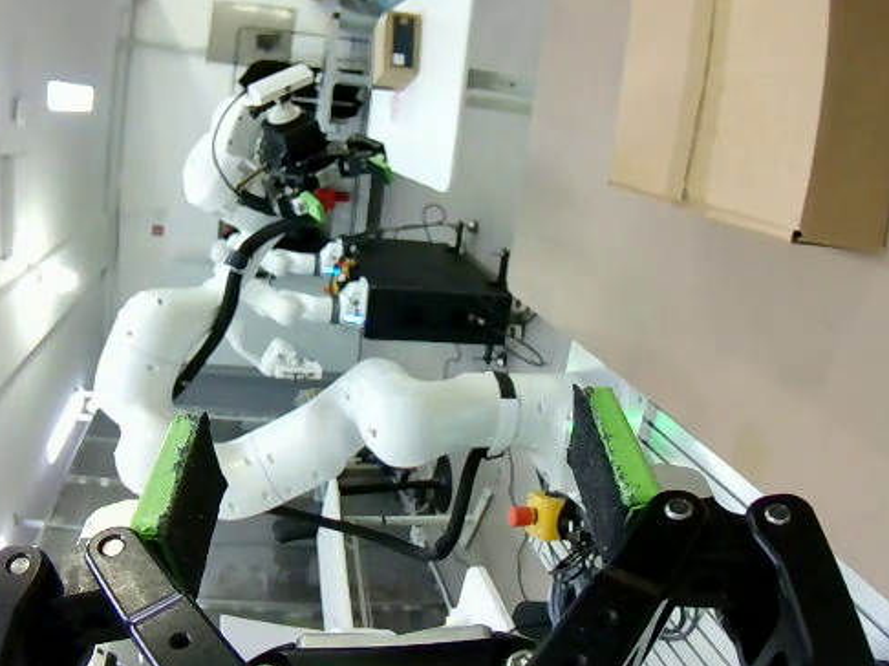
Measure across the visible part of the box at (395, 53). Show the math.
Real span ≈ 23.4 cm
Opposite edges: (394, 89), (398, 12)
Apparent span = √((398 − 394)² + (89 − 12)²) = 77 px
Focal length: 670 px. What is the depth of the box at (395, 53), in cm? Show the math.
Distance = focal length × real span / apparent span = 670 × 23.4 / 77 = 203.6 cm
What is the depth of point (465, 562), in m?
3.078
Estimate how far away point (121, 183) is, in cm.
511.8
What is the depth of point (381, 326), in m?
2.608
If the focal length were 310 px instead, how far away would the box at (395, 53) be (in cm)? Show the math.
Distance = focal length × real span / apparent span = 310 × 23.4 / 77 = 94.2 cm
